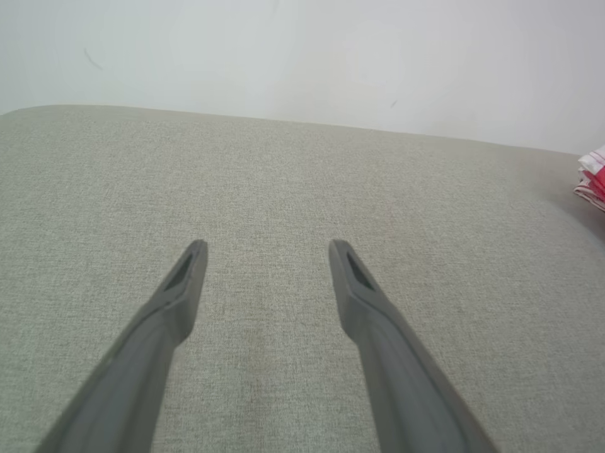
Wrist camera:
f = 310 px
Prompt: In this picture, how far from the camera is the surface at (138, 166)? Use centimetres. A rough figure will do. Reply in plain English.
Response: I'd say 28 cm.

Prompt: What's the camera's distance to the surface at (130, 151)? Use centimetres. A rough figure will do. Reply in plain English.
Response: About 29 cm from the camera.

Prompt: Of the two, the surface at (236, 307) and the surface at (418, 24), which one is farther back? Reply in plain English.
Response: That would be the surface at (418, 24).

